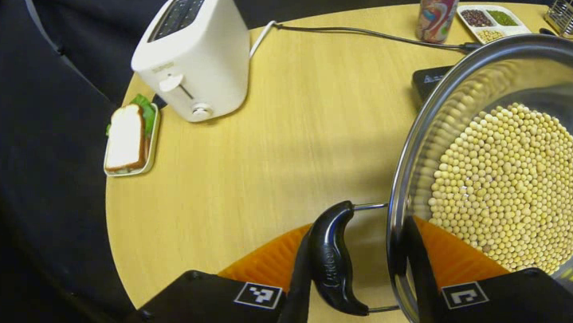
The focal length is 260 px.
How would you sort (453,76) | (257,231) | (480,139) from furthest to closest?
(257,231) → (480,139) → (453,76)

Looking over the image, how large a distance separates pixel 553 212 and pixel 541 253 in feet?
0.137

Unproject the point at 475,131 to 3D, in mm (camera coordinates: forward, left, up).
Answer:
(156, -144, 22)

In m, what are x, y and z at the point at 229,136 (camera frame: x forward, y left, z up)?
(0.255, 0.058, 0.026)

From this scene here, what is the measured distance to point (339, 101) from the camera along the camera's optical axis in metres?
0.233

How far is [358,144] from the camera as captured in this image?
0.698 feet

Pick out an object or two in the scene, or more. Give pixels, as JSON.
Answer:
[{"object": "white toaster", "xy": [192, 50]}, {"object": "sandwich plate", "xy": [128, 138]}]

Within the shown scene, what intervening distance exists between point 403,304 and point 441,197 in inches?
3.81

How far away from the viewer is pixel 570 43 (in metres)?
0.074

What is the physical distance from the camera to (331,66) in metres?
0.252

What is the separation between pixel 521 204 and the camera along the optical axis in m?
0.133

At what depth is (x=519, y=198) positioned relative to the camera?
135 millimetres

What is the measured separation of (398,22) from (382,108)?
0.154m

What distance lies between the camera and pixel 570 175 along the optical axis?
11.7cm

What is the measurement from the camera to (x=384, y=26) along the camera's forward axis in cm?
25.5

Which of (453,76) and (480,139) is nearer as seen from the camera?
(453,76)

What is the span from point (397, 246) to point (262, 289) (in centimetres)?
7.2

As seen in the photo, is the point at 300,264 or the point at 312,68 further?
the point at 312,68
